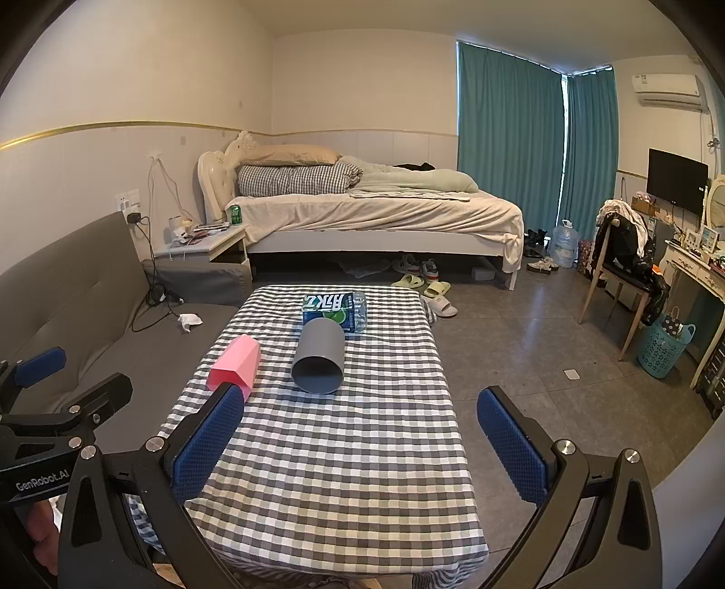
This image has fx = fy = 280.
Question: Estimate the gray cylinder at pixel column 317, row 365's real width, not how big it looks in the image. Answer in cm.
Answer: 6.4 cm

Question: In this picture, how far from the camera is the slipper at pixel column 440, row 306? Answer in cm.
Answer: 152.6 cm

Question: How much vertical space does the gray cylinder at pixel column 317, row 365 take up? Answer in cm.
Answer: 6.6 cm

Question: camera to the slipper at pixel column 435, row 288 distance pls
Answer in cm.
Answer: 171.2 cm

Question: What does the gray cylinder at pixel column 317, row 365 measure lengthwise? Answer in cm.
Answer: 11.3 cm

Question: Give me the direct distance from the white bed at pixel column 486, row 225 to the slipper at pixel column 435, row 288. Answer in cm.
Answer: 53.1 cm

